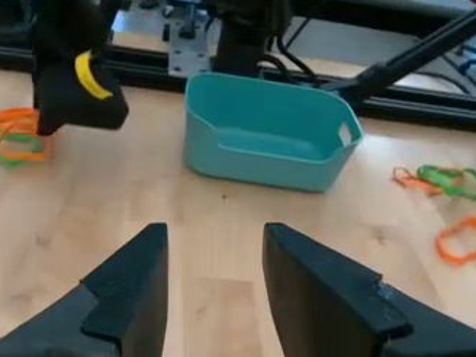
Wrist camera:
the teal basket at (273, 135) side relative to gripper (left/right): right
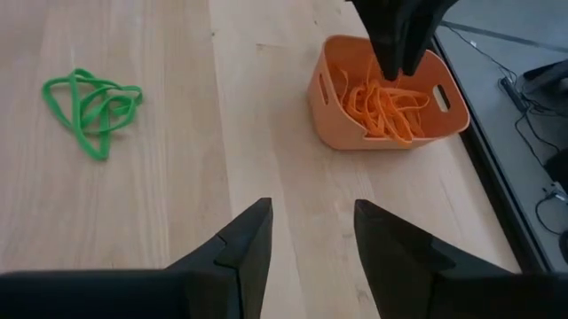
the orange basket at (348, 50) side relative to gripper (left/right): right
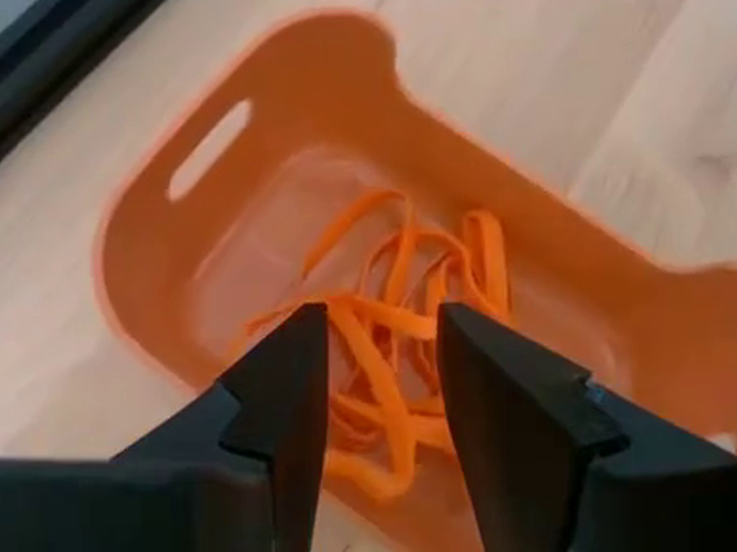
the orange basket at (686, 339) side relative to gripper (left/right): right
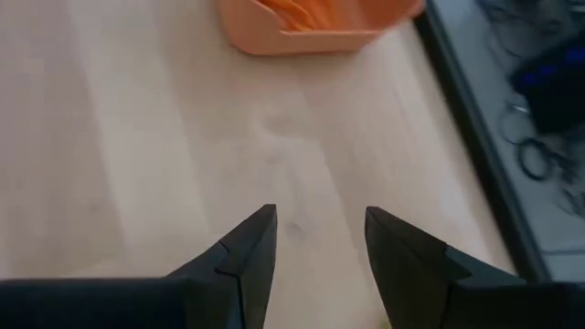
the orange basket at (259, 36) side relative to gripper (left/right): left
